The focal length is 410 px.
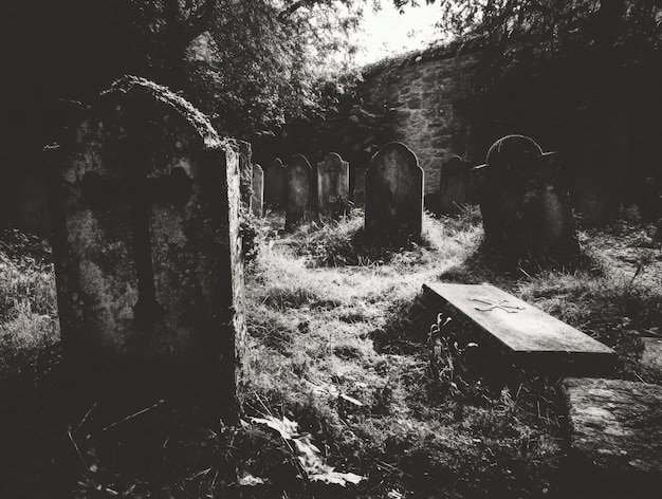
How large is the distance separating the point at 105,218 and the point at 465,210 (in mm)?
6418

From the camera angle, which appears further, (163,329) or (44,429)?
(163,329)

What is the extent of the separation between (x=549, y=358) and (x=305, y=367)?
136 cm

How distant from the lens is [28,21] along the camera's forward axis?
5449mm

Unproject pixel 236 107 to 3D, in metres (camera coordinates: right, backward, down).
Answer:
(-2.15, -9.31, -3.23)

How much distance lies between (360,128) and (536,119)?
4434mm

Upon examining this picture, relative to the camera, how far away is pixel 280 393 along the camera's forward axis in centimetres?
208

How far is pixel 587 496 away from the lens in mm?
1505

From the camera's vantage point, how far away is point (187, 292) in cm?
206

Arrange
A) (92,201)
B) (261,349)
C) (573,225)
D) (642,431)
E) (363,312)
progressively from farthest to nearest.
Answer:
1. (573,225)
2. (363,312)
3. (261,349)
4. (92,201)
5. (642,431)

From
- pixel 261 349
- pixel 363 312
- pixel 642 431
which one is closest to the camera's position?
pixel 642 431

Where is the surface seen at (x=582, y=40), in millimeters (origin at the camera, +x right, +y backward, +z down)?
(4993, -8156, -4152)

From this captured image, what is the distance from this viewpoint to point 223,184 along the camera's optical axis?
195cm

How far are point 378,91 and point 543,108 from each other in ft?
15.4

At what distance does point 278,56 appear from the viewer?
29.7 feet

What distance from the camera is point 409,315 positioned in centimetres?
337

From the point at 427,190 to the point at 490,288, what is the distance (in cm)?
812

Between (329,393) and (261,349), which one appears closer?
(329,393)

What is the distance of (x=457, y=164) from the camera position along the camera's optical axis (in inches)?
316

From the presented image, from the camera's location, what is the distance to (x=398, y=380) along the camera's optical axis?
2.41 metres

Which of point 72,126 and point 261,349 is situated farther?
point 261,349

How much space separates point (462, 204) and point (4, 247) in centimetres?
718

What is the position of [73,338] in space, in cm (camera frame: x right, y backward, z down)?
(-132, -210, 46)
